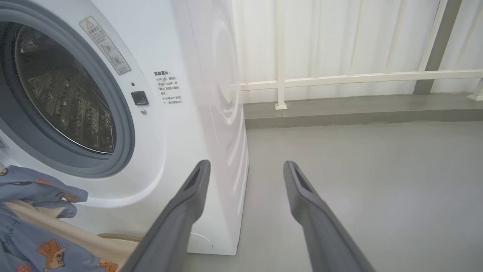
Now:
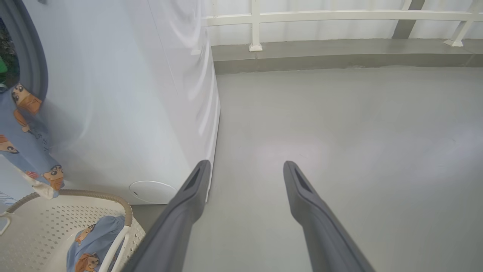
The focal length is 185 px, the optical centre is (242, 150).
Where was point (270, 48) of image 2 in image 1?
[294, 107]
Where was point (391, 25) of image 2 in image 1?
[410, 83]
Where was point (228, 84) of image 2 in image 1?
[256, 139]
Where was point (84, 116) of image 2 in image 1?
[152, 180]
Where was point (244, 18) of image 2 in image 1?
[271, 84]
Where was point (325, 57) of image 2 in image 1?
[346, 115]
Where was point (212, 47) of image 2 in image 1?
[243, 105]
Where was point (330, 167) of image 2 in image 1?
[356, 226]
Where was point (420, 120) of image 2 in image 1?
[449, 178]
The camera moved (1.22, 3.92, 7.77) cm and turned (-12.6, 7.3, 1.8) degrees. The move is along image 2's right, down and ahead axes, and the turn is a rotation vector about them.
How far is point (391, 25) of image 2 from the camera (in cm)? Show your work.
Match in image 1: (410, 83)
Lens distortion: too large to triangulate
Depth by eye ≈ 103.1 cm
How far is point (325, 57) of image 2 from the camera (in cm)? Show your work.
Match in image 1: (346, 115)
Lens distortion: small
With the camera's turn undone = (346, 115) rotated by (12.6, -7.3, -1.8) degrees = (321, 71)
Parallax in y = 71 - 57 = 14 px
Pixels from centre = 71 - 150 = -79 px
Depth = (focal length · move down - pixels from centre · move ahead) / parallax = (185 · 3.92 - (-79) · 7.77) / 14 = (725.2 - (-613.83)) / 14 = 1339.03 / 14 = 95.6 cm
